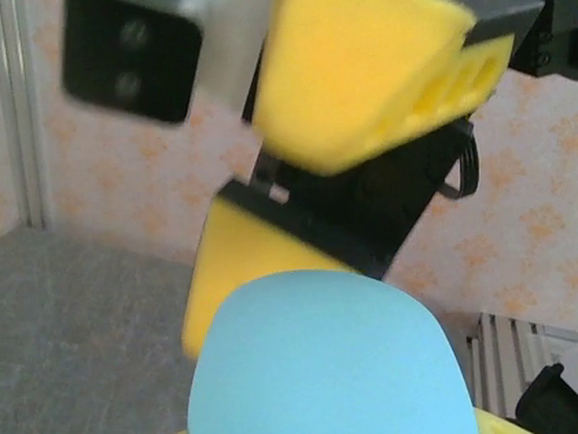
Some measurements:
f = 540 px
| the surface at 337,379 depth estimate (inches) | 2.7 |
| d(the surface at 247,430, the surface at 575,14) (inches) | 8.5 |
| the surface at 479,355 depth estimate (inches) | 27.5 |
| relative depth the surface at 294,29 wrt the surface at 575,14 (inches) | -4.8 |
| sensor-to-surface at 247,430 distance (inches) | 2.5 |
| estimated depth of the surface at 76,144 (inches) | 33.4 |
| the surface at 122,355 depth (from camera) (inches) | 24.7 |
